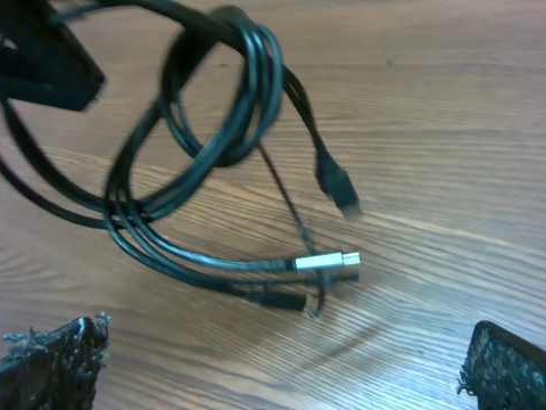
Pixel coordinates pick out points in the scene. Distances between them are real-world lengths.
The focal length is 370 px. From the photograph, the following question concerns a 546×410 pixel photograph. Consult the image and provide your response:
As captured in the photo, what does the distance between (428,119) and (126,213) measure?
1.054 feet

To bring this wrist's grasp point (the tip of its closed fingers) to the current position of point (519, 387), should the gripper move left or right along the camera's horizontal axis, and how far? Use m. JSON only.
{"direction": "right", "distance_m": 0.046}

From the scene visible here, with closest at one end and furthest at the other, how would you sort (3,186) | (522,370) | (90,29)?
(522,370)
(3,186)
(90,29)

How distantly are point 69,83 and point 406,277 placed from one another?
260mm

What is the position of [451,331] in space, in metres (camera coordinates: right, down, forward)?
(0.129, 0.092, 0.260)

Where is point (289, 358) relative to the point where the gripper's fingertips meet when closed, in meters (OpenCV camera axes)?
(0.008, 0.086, 0.195)

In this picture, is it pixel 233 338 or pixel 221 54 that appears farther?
pixel 221 54

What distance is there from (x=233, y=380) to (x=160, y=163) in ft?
0.977

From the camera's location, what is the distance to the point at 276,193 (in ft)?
1.287

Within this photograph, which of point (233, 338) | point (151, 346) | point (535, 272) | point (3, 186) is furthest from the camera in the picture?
point (3, 186)

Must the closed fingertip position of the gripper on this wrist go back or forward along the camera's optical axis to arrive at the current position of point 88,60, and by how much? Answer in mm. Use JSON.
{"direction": "forward", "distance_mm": 57}

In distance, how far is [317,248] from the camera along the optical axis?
0.337 meters

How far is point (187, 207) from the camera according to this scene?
42.5 cm

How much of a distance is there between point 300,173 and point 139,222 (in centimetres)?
23.7

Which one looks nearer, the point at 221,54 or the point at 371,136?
the point at 371,136

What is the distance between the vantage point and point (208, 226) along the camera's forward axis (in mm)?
398

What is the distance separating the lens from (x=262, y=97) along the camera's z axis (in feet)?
0.511

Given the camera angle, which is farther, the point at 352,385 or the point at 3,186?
the point at 3,186

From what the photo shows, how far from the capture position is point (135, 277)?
391 mm

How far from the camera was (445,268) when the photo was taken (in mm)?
287

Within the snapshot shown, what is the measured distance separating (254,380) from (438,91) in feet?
1.138

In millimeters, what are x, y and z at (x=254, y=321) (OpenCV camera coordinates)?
(-16, 100, 318)

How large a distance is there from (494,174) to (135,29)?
0.760 m

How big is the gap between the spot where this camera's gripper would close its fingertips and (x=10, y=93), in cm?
14.1

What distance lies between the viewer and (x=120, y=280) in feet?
1.301

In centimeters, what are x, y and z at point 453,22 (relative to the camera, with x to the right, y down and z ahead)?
(23.2, -23.5, 46.0)

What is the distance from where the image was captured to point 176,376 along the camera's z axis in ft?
1.030
